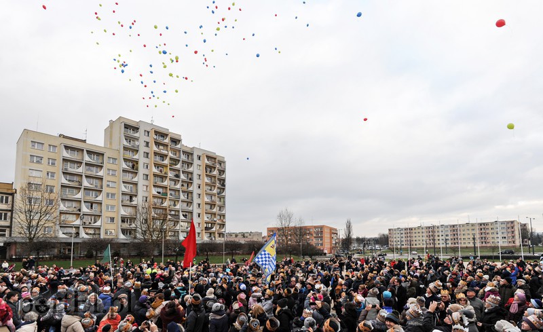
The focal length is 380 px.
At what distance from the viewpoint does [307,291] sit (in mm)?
11047

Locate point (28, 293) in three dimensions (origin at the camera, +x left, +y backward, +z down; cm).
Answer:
(643, -1014, 338)

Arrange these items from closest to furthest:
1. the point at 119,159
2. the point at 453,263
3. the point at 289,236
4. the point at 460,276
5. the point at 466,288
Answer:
the point at 466,288, the point at 460,276, the point at 453,263, the point at 119,159, the point at 289,236

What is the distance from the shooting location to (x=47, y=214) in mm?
49125

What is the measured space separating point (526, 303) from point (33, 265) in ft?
103

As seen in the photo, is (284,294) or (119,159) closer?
(284,294)

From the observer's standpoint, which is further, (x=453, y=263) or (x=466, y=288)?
(x=453, y=263)

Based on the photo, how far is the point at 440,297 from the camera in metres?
9.13

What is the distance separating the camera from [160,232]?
177 feet

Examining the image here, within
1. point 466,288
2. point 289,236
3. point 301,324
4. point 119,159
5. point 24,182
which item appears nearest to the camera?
point 301,324

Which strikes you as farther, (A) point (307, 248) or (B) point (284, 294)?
(A) point (307, 248)

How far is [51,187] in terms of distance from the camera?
184ft

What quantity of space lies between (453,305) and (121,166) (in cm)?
6522

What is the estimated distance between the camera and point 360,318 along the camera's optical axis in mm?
8016

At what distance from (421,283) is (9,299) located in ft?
41.1

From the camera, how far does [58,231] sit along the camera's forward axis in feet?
178

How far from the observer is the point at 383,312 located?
22.6ft

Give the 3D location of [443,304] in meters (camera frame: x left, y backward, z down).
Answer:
(-3.62, -8.05, 2.91)

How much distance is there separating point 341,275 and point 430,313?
1070 cm

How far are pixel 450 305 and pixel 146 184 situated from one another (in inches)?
2631

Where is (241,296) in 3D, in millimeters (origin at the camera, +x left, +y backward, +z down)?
(637, -8266, 2813)

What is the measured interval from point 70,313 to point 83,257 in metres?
48.6

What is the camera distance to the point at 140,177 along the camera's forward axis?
67562 mm
